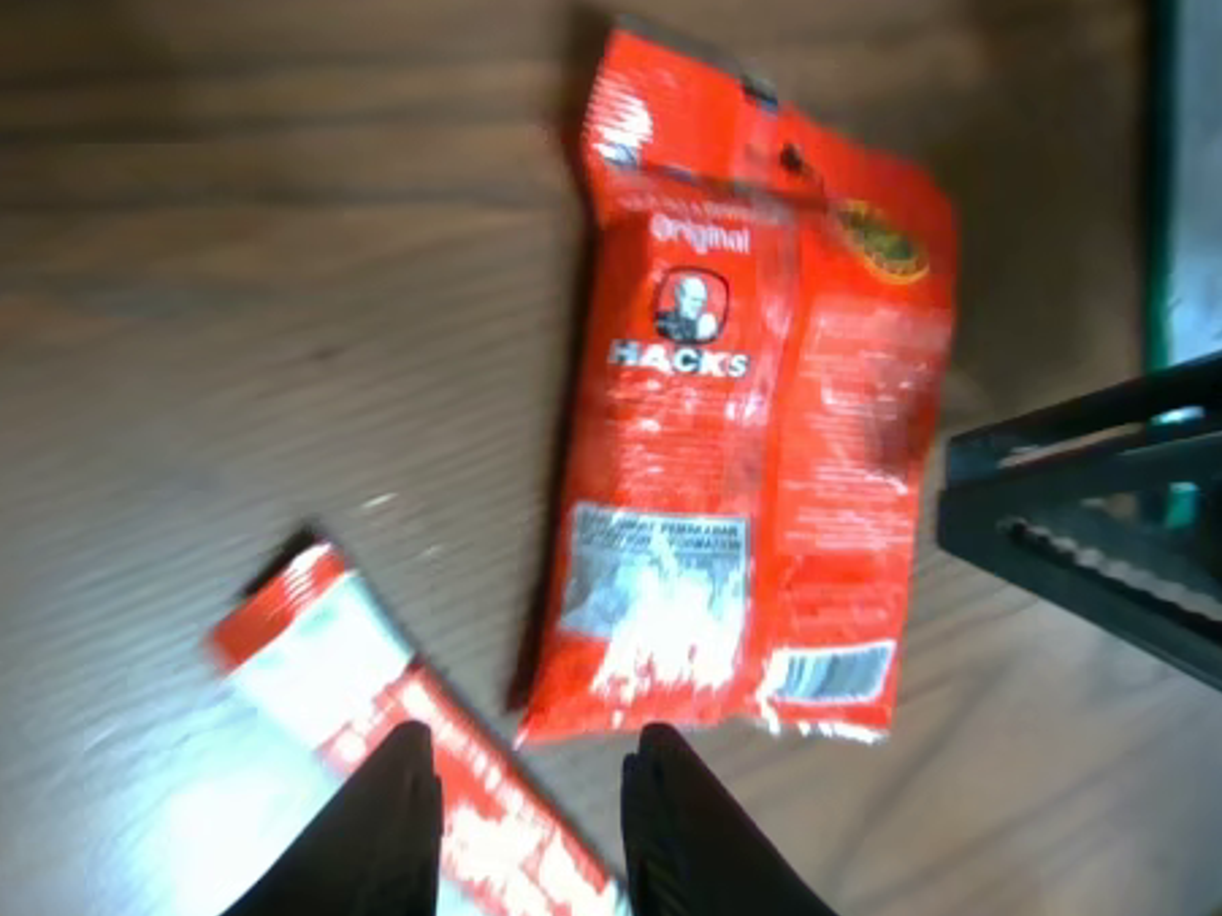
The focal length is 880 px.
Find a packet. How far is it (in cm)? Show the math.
Pixel: (768, 334)
Edges: (716, 723), (781, 106)
Size in the image = sqrt((781 - 716)**2 + (723 - 106)**2) = 620 px
Actual size ~ 15.3 cm
Depth = focal length * actual size / size in the image = 880 * 15.3 / 620 = 21.7 cm
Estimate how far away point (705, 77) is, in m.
0.21
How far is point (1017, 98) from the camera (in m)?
0.28
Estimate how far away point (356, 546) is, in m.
0.20
